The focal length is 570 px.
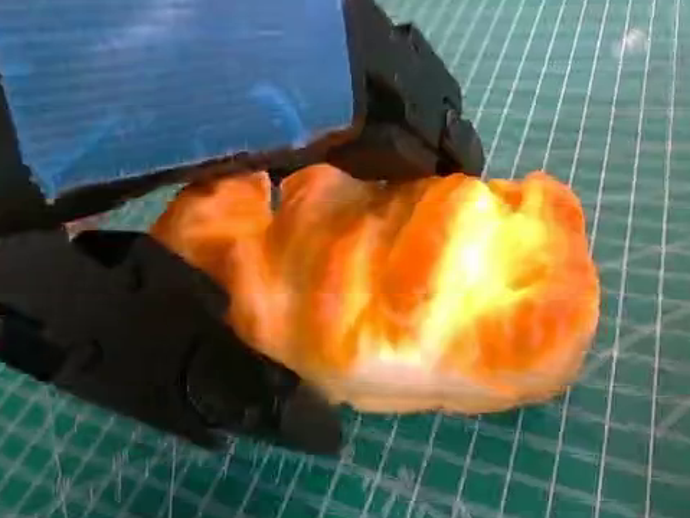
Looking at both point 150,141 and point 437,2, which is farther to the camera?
point 437,2

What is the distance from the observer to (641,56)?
8.97 inches

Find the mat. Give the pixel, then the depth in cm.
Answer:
(612, 478), 12.6 cm

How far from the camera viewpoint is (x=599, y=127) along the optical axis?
20.4cm

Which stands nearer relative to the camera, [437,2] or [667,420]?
[667,420]

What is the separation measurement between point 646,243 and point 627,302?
0.077ft

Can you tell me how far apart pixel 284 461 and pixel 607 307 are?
96 mm

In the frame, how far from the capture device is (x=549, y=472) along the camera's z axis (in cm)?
12.9

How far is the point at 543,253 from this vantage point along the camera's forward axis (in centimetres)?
11.8

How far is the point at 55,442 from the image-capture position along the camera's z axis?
0.525 ft

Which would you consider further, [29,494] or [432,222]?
[29,494]

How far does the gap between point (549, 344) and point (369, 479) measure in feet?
0.188

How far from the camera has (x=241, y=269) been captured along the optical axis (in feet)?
0.374

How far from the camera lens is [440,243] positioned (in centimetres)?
11.1

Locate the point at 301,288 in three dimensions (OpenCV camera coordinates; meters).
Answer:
(-0.009, 0.006, 0.113)

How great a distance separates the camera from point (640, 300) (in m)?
0.154

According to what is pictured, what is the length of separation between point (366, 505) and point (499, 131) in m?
0.143

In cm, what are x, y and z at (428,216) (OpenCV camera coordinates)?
(1.7, -0.9, 11.5)
